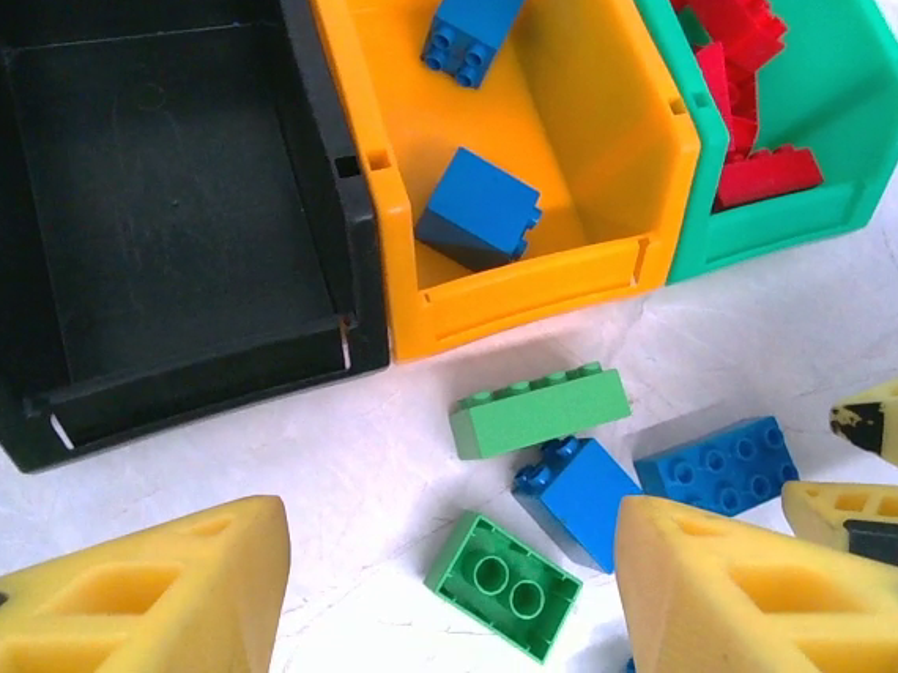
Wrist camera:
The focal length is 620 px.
Is it false that the green bin at <766, 232> sits left of the photo's centre?
Options: yes | no

yes

Is the black bin at <156, 200> farther from the left or right edge of the photo?
Options: right | left

right

In a per-half count of items, which half's total, right or left, does the black bin at <156, 200> add to?
Options: right | left

left

